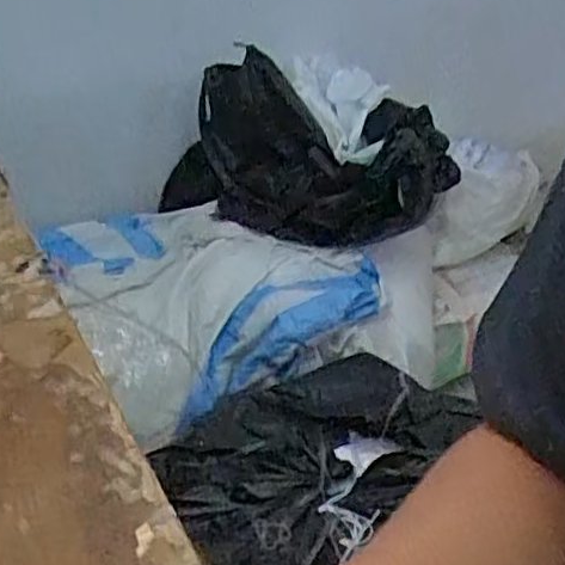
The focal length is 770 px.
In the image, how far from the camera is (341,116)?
134.6 cm

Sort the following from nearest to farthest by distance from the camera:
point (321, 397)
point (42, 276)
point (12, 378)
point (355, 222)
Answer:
point (12, 378), point (42, 276), point (321, 397), point (355, 222)

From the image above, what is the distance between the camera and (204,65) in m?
1.229

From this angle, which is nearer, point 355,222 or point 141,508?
point 141,508

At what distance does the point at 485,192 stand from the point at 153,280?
0.641 metres

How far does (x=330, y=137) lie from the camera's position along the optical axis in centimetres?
130.5

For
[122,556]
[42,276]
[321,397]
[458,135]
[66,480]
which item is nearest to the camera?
[122,556]

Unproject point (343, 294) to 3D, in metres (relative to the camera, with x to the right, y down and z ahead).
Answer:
(0.088, 0.017, 1.105)

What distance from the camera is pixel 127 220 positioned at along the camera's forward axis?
54.59 inches

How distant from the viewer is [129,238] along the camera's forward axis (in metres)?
1.341

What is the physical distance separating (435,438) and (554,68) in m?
1.085

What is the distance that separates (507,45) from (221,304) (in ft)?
2.778

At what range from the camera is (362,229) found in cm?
122.5

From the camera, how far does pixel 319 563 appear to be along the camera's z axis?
83.7cm

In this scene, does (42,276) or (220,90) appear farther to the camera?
(220,90)

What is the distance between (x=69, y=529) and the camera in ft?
1.380

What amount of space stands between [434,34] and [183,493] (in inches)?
37.73

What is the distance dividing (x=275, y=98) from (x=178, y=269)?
0.345 metres

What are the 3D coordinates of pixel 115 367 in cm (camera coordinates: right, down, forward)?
(-22.3, 11.3, 103.8)

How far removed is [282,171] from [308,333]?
0.282m

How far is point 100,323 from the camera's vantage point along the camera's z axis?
108.5 centimetres

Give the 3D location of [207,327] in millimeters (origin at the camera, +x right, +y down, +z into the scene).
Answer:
(-112, 67, 1151)
